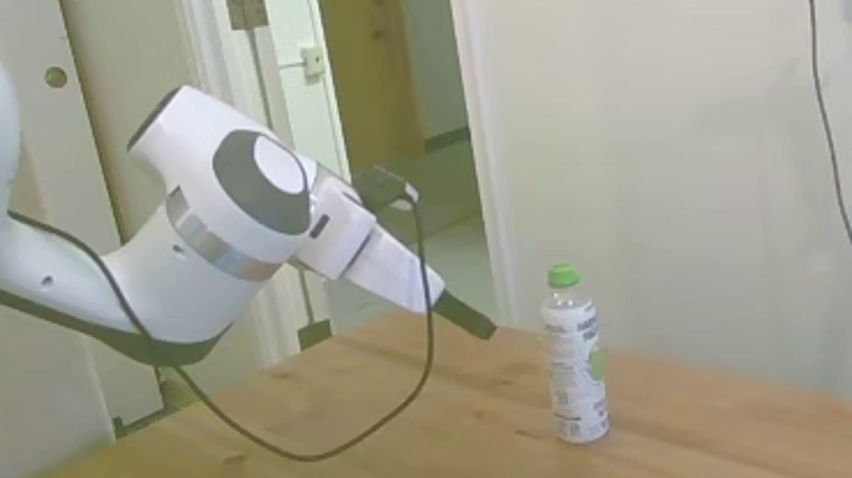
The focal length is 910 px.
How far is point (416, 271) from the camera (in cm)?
74.8
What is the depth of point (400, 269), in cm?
74.2
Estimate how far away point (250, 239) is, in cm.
64.1
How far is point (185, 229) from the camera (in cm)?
63.8
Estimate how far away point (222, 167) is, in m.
0.641
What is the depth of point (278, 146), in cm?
70.1
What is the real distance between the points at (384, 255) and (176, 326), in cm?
16.5
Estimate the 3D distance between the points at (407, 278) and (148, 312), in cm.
19.7
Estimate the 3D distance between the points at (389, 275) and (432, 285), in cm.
3.9
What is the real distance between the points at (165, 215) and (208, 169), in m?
0.049
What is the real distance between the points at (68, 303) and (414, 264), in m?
0.254
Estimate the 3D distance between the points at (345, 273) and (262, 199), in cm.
12.1
